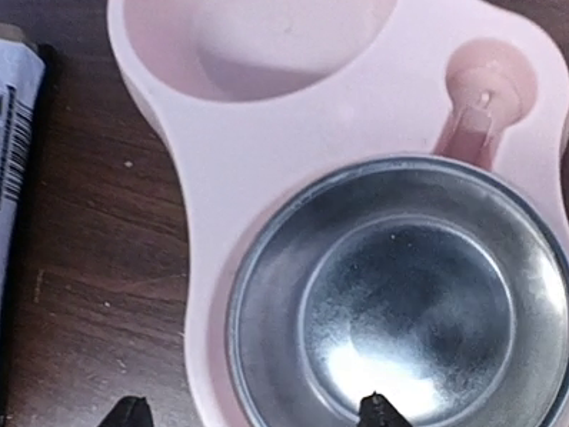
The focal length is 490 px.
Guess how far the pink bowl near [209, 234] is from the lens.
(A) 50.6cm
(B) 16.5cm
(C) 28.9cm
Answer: (B)
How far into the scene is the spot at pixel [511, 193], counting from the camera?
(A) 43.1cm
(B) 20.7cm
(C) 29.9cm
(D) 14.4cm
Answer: (D)
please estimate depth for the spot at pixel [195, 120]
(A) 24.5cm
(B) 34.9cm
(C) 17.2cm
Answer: (C)
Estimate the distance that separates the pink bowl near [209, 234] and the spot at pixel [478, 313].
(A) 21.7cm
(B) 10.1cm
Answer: (B)
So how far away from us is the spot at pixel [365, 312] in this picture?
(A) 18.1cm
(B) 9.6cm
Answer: (A)
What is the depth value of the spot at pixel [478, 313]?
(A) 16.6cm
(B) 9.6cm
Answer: (A)
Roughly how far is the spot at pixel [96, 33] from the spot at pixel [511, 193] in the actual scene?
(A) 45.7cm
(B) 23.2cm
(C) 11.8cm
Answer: (B)
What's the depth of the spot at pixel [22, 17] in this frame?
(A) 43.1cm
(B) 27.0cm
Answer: (B)
